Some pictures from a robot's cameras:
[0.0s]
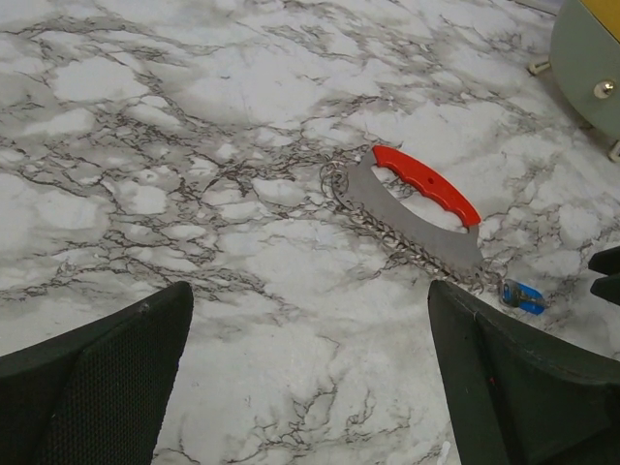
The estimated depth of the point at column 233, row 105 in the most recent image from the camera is 0.331 m.
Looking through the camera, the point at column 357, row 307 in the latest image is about 0.293 m away.
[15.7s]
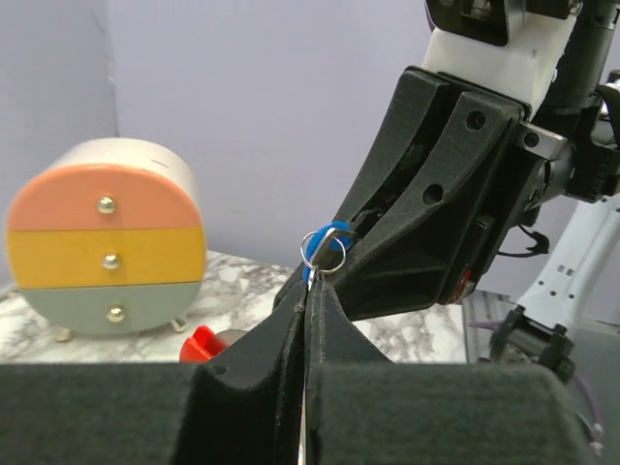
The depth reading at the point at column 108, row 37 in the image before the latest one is 0.317 m.
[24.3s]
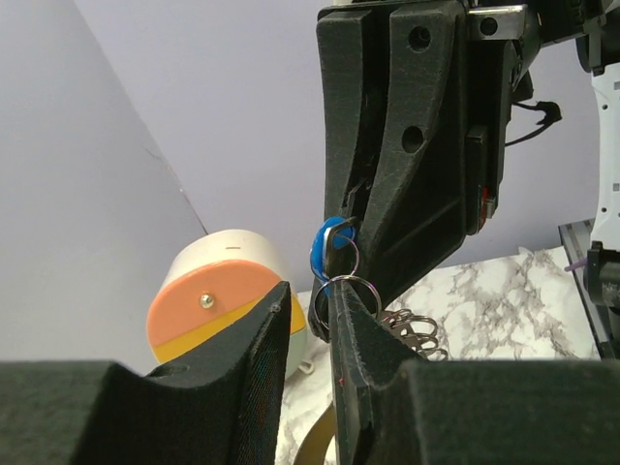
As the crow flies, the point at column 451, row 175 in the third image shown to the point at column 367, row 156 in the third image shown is 0.036 m.
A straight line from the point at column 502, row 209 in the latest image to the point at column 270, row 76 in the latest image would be 0.501 m long.
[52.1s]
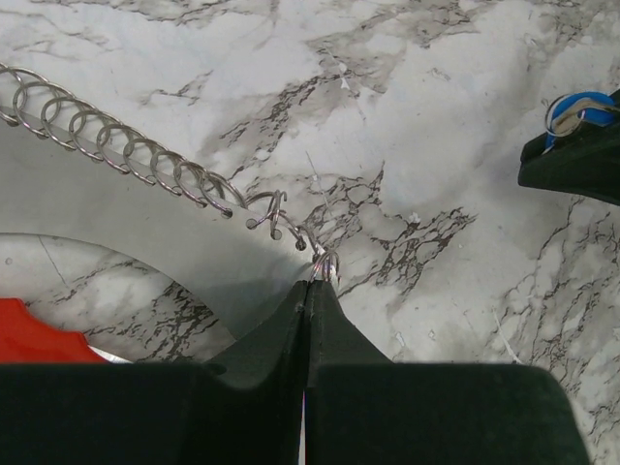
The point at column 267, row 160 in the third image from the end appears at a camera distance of 0.821 m.
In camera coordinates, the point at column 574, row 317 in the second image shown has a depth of 0.440 m.
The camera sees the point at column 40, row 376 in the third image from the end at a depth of 0.034 m.
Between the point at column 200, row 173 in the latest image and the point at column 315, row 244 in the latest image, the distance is 0.056 m.
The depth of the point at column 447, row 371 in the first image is 0.126 m.
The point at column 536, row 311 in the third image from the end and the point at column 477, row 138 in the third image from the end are 0.375 m apart.
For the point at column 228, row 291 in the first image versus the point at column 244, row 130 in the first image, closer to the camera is the point at column 228, row 291 in the first image.
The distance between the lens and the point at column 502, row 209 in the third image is 0.768 m.
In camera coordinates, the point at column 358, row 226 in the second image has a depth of 0.178 m.
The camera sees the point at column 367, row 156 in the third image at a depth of 0.164 m.
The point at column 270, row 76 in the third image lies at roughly 0.794 m from the camera.
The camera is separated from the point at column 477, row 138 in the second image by 0.160 m.
